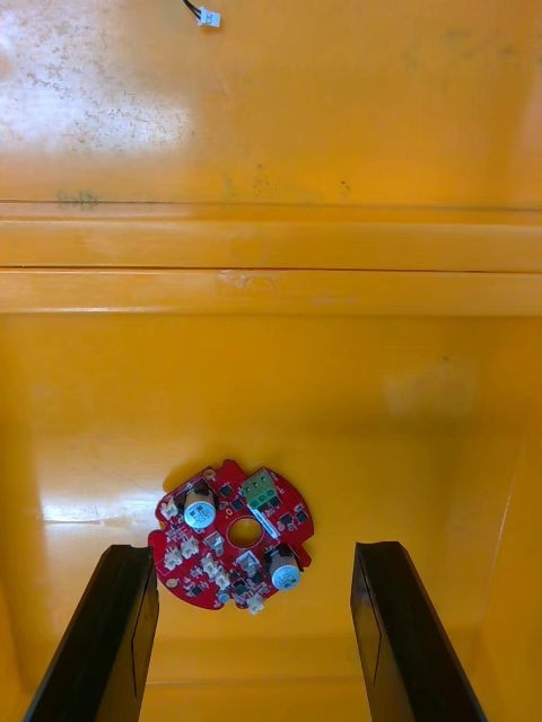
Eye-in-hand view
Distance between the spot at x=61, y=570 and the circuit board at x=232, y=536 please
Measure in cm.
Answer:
10.7 cm
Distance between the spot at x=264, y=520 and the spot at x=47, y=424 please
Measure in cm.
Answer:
12.8 cm
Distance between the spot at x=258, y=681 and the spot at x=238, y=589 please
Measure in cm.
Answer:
9.9 cm
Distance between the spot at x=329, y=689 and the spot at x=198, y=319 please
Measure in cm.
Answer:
27.0 cm
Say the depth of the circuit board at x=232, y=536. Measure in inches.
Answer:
9.8 in
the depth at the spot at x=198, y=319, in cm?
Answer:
21.5 cm
